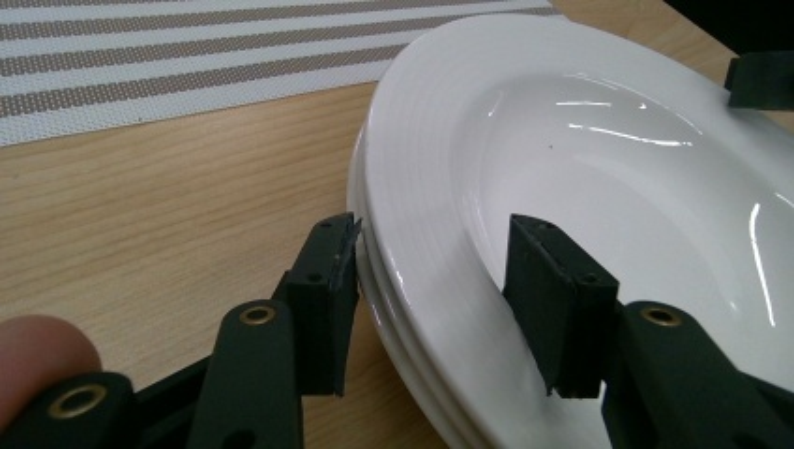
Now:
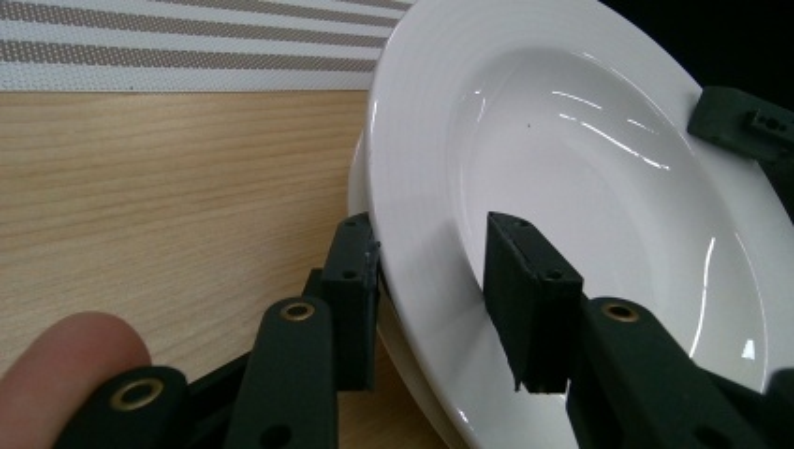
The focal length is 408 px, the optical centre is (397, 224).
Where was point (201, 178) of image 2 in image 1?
[211, 199]
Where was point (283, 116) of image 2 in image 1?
[292, 122]
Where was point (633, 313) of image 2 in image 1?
[674, 317]
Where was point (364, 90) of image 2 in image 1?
[382, 80]
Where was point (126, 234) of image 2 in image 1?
[140, 265]
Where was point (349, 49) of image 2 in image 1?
[364, 40]
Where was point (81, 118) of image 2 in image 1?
[95, 157]
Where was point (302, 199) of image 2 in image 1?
[315, 206]
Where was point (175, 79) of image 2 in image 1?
[181, 103]
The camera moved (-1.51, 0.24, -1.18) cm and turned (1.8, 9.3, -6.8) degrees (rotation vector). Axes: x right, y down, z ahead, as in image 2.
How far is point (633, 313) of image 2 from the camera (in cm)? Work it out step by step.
Match in image 1: (674, 317)
Lens distortion: small
Without the rotation = (674, 317) rotated by (-1.8, -9.3, 6.8) degrees = (576, 348)
Shift in x = 576 - 633 = -57 px
Pixels from centre = 576 - 397 = 179 px
Depth = (focal length * move right - pixels from centre * move ahead) / shift = (408 * (-1.51) - 179 * (-1.18)) / (-57) = (-616.08 - (-211.22)) / (-57) = -404.86 / (-57) = 7.1 cm
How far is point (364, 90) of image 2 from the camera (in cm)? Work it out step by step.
Match in image 1: (382, 80)
Lens distortion: small
Without the rotation = (382, 80) rotated by (-1.8, -9.3, 6.8) degrees = (332, 87)
Shift in x = 332 - 364 = -32 px
Pixels from centre = 332 - 397 = -65 px
Depth = (focal length * move right - pixels from centre * move ahead) / shift = (408 * (-1.51) - (-65) * (-1.18)) / (-32) = (-616.08 - 76.7) / (-32) = -692.78 / (-32) = 21.6 cm
